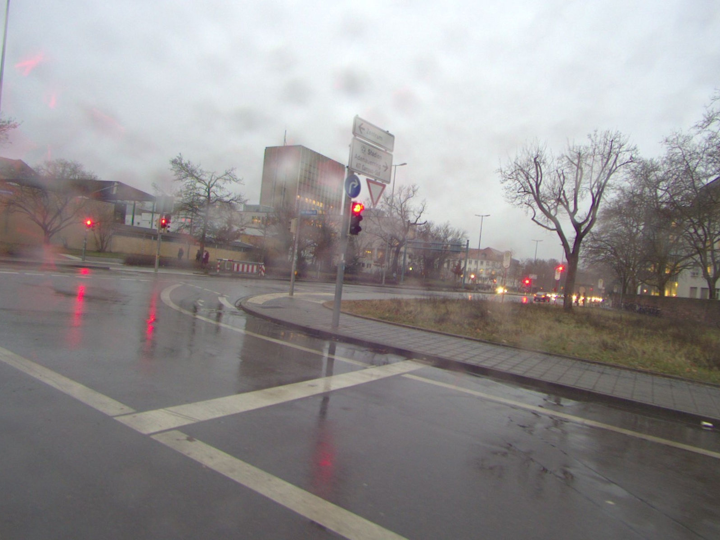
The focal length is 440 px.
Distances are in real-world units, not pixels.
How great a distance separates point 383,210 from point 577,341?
633cm

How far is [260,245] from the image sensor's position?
75.6 metres

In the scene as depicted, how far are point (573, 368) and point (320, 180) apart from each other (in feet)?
24.2

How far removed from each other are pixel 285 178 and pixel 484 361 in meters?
6.52

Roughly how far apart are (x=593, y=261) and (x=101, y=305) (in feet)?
202

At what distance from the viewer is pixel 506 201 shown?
2521cm

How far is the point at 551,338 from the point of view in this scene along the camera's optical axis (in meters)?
12.0

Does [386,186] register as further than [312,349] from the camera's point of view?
Yes

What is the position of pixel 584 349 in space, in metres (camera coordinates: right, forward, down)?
(5.61, 10.77, 1.91)

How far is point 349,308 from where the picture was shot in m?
15.4

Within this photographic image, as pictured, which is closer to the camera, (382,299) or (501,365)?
(501,365)

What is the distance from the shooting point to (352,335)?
1049cm

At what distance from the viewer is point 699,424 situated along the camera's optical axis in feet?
20.9

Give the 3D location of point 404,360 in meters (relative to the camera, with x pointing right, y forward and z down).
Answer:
(0.90, 8.86, 1.75)

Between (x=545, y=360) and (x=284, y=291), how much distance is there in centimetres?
1301

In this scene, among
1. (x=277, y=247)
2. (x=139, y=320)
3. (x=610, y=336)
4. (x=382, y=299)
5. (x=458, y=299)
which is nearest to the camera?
(x=139, y=320)

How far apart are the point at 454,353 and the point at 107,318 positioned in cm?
728

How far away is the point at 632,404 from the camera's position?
6.96 metres

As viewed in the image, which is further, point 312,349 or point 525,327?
point 525,327

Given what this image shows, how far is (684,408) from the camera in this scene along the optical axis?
6772 mm

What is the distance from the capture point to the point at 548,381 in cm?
769

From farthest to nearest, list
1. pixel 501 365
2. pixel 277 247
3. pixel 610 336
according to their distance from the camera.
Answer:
1. pixel 277 247
2. pixel 610 336
3. pixel 501 365

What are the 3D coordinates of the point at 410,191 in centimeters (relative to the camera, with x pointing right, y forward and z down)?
(137, 1195, -205)
